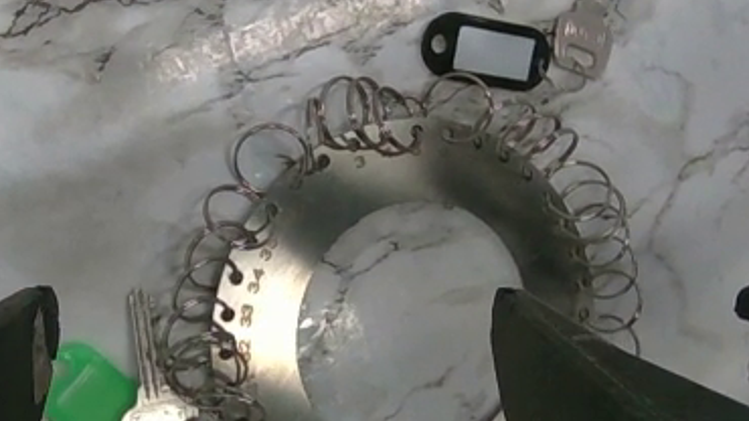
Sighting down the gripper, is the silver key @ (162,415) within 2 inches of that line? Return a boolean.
false
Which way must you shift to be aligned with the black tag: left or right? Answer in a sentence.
Aligning the TCP with the black tag requires a shift to the right.
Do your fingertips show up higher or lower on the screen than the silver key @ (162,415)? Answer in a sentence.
The fingertips are higher in the picture.
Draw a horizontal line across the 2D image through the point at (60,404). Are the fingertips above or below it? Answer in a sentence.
The fingertips appear above the point at (60,404) in the 2D image.
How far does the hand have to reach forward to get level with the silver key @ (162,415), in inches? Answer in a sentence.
The axial distance from the jaws to the silver key @ (162,415) is 0.9 inches.
